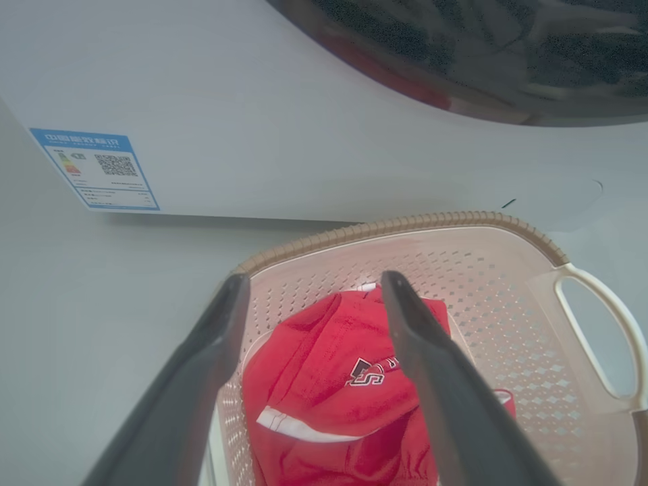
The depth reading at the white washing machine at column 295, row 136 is two hundred twenty-six millimetres.
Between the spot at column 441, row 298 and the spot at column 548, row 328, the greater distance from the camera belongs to the spot at column 441, row 298.
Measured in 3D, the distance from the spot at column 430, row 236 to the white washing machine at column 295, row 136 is one hundred twenty-four millimetres.
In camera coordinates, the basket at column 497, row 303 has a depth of three hundred eleven millimetres.
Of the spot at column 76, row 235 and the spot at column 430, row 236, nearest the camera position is the spot at column 430, row 236.
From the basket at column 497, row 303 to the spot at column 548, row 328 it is forty-eight millimetres.
